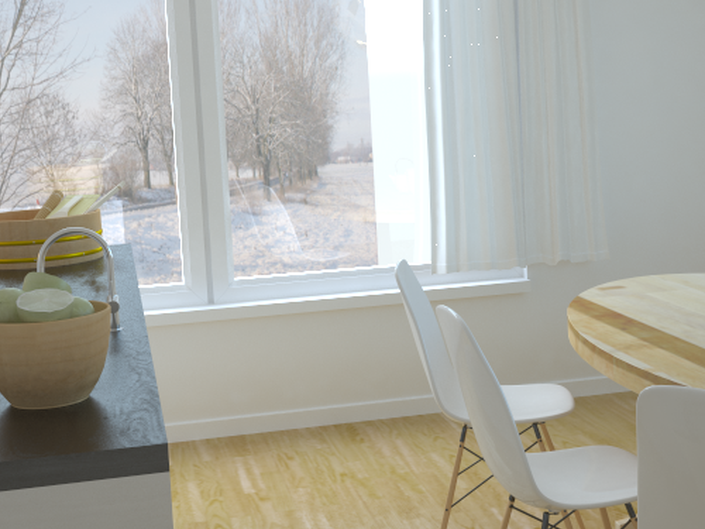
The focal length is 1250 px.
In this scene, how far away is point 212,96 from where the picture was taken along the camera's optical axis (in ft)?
16.8

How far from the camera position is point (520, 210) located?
525 centimetres

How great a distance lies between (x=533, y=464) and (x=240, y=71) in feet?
8.49

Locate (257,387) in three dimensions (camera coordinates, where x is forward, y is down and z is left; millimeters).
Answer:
(5258, 507, 394)

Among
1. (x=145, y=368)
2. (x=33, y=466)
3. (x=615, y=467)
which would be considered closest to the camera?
(x=33, y=466)

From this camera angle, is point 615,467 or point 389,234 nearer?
point 615,467

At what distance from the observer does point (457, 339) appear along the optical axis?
2.83 meters

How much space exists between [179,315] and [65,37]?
121cm

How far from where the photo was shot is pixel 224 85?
5158mm

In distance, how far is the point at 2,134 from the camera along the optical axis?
16.5 feet

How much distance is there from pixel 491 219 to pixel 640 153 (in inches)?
30.9

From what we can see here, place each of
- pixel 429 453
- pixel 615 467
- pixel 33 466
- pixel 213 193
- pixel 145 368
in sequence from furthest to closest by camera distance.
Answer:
1. pixel 213 193
2. pixel 429 453
3. pixel 615 467
4. pixel 145 368
5. pixel 33 466

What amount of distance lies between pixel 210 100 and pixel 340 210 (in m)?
0.72

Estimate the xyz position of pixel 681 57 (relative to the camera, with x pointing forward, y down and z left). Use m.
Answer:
(5.44, -0.92, -1.46)

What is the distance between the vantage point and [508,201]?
5.23m

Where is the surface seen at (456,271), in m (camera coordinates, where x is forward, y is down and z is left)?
(5.26, 0.03, -0.44)

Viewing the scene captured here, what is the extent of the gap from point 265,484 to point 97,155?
1.52 metres

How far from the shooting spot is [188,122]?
5.12 m

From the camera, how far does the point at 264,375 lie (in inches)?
207

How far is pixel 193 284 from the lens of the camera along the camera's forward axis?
5208 millimetres

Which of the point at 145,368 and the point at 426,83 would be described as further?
the point at 426,83

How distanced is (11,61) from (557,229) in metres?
2.34

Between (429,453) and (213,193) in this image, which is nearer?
(429,453)
